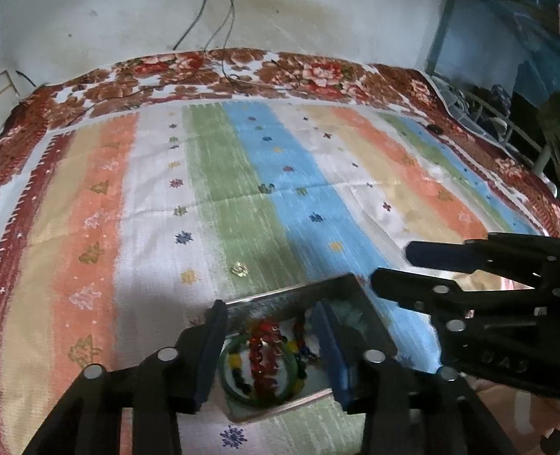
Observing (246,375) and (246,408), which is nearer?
(246,408)

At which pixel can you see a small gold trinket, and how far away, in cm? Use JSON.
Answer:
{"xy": [239, 268], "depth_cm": 29.5}

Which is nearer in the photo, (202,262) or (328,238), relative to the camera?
(202,262)

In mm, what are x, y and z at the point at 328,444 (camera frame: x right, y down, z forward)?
(46, 196, 170)

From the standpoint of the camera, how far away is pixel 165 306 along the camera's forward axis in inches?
9.59

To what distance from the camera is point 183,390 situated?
0.201 feet

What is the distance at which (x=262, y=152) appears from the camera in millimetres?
477

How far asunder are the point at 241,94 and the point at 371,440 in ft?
2.687

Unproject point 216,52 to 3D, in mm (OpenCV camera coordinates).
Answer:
(-245, -713, 848)

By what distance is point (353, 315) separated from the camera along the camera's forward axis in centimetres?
23.0

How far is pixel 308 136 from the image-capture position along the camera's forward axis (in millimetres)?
554

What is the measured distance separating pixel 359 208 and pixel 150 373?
0.391 metres

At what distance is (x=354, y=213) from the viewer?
0.396m

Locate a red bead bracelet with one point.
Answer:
(262, 354)

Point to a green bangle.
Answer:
(230, 392)

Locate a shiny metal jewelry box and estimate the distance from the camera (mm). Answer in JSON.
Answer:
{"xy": [371, 324], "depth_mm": 207}

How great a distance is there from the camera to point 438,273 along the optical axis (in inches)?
12.67

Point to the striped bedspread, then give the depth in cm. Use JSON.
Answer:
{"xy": [224, 202], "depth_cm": 36.9}

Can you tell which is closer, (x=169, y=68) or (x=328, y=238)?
(x=328, y=238)

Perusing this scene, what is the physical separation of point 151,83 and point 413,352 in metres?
0.977

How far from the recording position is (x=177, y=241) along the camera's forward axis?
307mm

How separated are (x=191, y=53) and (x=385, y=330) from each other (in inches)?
43.72
